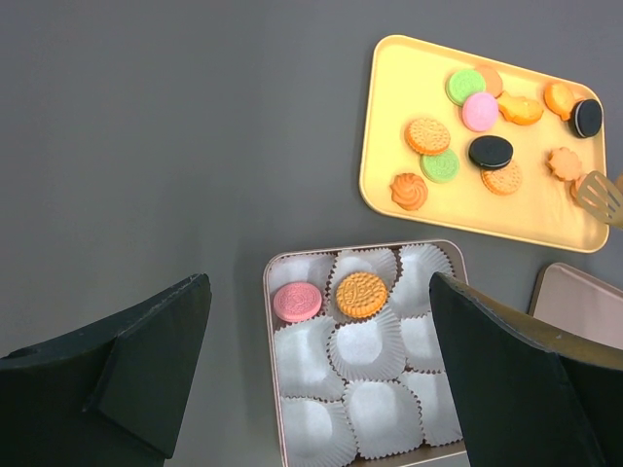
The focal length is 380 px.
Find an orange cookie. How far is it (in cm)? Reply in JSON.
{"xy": [426, 135], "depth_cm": 41.6}
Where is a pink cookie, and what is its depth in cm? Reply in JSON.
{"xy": [479, 107], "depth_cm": 43.5}
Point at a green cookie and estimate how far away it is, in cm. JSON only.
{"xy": [463, 83], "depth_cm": 44.5}
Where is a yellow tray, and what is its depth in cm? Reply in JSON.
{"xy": [412, 68], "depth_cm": 44.6}
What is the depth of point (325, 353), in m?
0.349
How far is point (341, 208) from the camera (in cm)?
39.9
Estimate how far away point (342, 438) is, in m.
0.334
